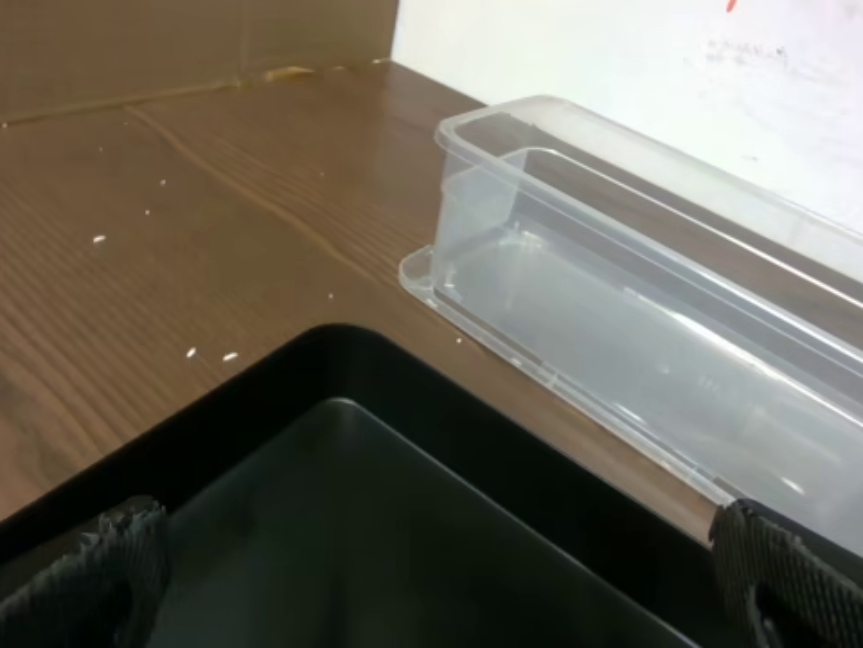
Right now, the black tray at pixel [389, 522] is 15.3 centimeters from the gripper tips.
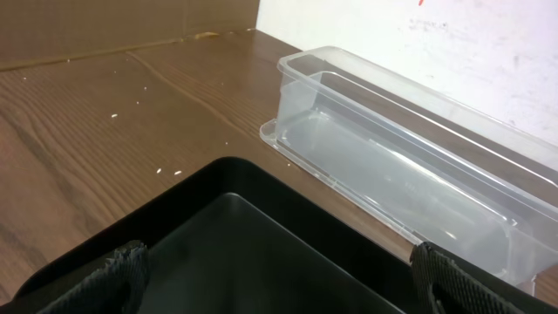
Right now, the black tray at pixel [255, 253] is 15.3 centimeters from the gripper tips.
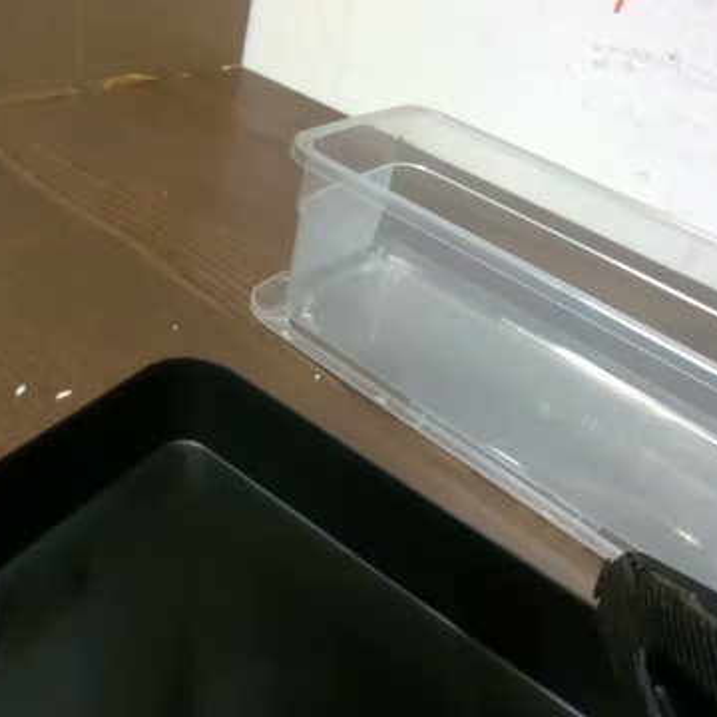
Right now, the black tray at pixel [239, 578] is 15.3 centimeters from the gripper tips.
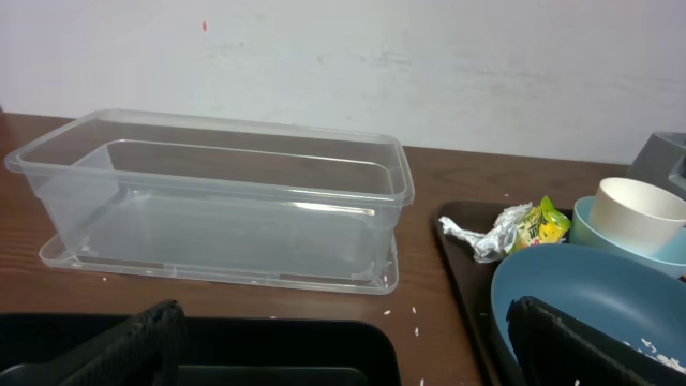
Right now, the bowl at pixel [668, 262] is 37.0 centimeters from the gripper tips.
